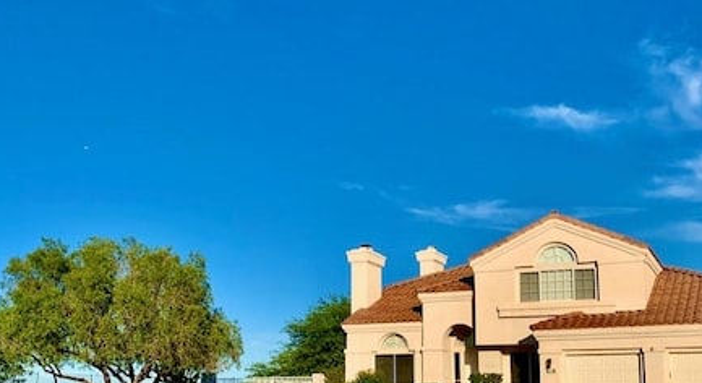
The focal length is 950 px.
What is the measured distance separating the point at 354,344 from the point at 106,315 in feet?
34.6

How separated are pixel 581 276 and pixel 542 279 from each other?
4.75 ft

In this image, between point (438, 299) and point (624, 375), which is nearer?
point (624, 375)

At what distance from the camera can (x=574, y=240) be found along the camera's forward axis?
3528 centimetres

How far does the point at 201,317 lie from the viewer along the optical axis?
3946cm

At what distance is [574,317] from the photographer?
33588mm

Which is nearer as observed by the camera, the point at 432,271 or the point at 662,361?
the point at 662,361

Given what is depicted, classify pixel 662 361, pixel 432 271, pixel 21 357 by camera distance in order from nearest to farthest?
1. pixel 662 361
2. pixel 21 357
3. pixel 432 271

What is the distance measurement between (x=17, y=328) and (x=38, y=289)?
6.27 feet

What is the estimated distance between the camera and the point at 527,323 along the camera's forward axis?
35191 mm

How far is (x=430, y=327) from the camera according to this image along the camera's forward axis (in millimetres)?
38662

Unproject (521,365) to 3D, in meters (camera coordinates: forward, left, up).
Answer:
(36.12, -6.44, -6.60)

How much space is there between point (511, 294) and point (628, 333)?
5.22 m

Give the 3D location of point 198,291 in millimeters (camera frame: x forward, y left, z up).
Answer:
(39812, 6416, -4199)

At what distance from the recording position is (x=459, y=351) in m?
38.5

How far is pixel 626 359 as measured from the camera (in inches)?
1261

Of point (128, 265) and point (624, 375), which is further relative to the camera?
point (128, 265)

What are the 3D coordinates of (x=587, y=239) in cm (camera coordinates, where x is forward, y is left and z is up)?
(3507, -870, -176)

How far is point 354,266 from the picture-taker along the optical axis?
44.6 m

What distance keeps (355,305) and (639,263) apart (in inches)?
575

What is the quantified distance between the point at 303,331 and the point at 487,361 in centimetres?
2951

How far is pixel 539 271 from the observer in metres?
35.7

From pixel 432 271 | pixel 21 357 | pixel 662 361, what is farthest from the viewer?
pixel 432 271
